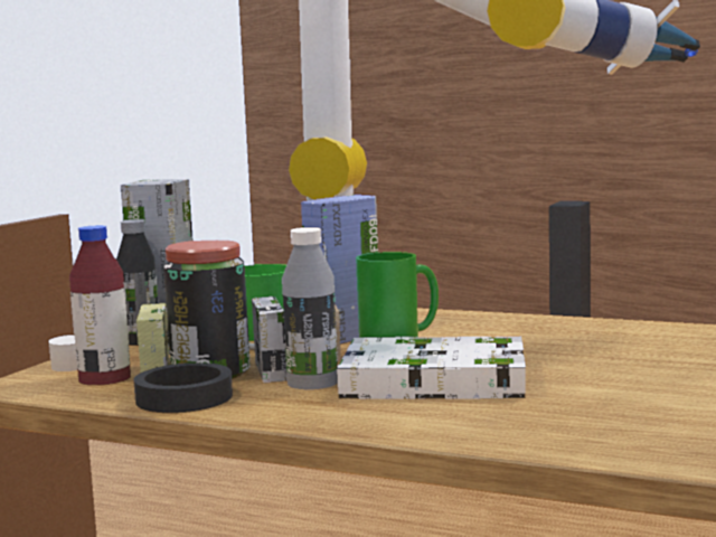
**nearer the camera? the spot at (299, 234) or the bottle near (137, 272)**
The spot at (299, 234).

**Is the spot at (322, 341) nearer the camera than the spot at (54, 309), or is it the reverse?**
The spot at (322, 341), it seems.

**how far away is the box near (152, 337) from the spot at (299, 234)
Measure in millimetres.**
Around 198 millimeters, point to point.

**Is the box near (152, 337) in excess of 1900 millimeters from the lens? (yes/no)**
No.

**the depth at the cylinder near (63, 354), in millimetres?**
1152 millimeters or so.

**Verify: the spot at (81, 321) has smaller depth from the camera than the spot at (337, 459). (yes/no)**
No.

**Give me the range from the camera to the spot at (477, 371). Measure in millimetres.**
Around 989 millimeters.

